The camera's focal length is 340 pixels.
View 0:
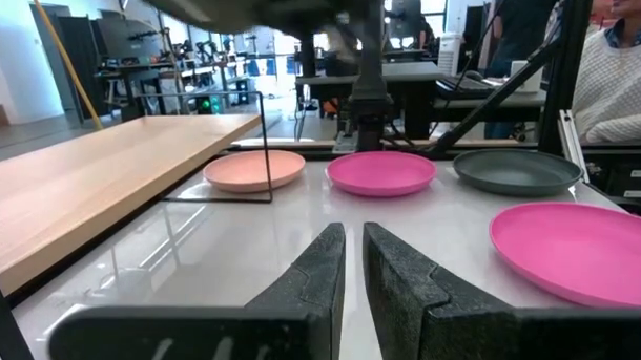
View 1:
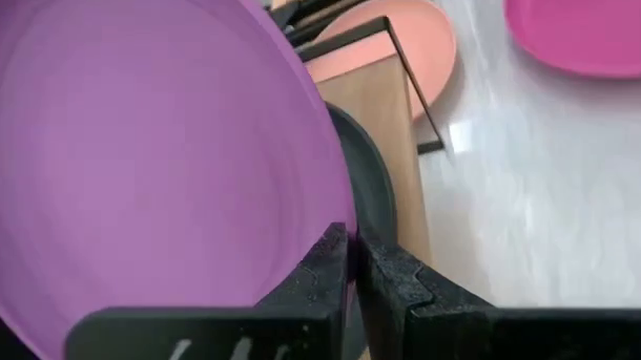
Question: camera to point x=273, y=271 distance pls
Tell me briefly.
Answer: The z-distance from the camera to point x=273, y=271 is 13.0 centimetres.

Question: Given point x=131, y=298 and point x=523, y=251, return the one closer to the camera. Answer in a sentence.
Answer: Between point x=131, y=298 and point x=523, y=251, the one more in the foreground is point x=131, y=298.

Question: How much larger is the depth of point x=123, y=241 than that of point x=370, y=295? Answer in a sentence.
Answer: Point x=123, y=241 is more remote from the camera than point x=370, y=295 by 6.5 centimetres.

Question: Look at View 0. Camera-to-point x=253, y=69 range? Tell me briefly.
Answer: Looking through the camera, point x=253, y=69 is about 480.5 centimetres away.

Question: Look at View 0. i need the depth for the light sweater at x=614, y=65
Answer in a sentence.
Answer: From the lens, the light sweater at x=614, y=65 is about 100.3 centimetres away.

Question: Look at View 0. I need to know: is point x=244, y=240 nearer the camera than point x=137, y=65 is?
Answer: yes

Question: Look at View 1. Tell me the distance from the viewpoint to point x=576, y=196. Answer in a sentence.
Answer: As far as I can tell, point x=576, y=196 is 26.1 centimetres from the camera.

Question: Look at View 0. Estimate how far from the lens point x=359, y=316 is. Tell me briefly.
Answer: Looking through the camera, point x=359, y=316 is about 32.0 centimetres away.

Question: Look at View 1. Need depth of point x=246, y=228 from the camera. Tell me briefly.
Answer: Point x=246, y=228 lies at roughly 13.1 centimetres from the camera.

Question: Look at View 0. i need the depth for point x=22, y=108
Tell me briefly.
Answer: The distance between the lens and point x=22, y=108 is 482.6 centimetres.

